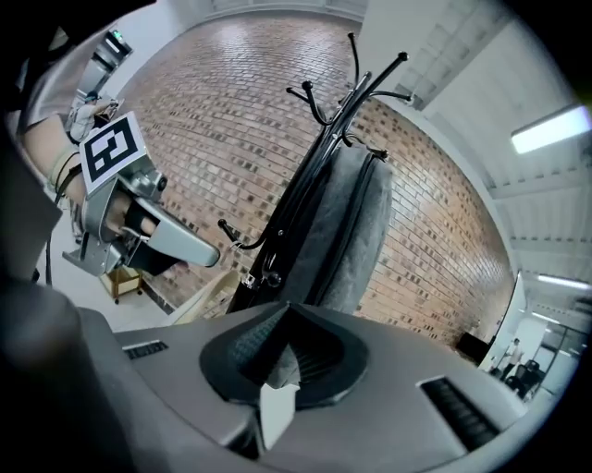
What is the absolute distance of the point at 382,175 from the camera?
147mm

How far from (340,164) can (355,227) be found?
8.7 centimetres

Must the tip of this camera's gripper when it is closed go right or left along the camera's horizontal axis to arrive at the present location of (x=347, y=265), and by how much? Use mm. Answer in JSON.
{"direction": "right", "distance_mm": 63}

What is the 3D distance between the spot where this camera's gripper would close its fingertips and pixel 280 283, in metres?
0.06

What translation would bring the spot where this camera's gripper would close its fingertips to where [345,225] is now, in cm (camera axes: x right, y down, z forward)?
(6.2, -6.3, 3.9)

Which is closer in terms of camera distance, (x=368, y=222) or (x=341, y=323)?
(x=341, y=323)

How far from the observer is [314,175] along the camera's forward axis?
0.891ft

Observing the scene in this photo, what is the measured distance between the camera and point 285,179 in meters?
0.83

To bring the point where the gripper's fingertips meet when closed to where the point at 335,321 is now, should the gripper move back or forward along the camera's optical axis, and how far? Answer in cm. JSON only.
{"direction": "back", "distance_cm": 3.5}

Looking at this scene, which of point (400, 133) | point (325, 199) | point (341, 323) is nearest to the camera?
point (341, 323)

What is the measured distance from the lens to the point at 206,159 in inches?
32.84

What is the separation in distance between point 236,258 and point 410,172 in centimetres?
140.2

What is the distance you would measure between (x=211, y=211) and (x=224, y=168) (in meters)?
0.30

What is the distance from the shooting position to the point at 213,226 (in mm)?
847

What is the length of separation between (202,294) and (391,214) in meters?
1.08

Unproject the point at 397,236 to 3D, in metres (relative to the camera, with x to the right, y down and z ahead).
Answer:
(0.715, 0.011, 0.844)

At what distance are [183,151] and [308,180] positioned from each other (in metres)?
1.19

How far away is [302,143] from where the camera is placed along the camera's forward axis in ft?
2.72

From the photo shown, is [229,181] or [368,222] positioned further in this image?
[229,181]

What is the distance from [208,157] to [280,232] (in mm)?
981

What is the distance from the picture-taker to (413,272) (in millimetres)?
852

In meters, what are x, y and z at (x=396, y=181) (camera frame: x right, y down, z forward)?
(0.728, -0.385, 0.832)

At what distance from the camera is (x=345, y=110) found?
10.38 inches

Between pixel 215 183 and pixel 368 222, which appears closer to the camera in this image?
pixel 368 222

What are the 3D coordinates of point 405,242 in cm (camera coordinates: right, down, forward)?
(79.5, 5.1, 84.5)

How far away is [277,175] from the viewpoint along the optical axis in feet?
2.74

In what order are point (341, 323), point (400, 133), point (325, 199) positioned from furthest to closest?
point (400, 133) → point (325, 199) → point (341, 323)
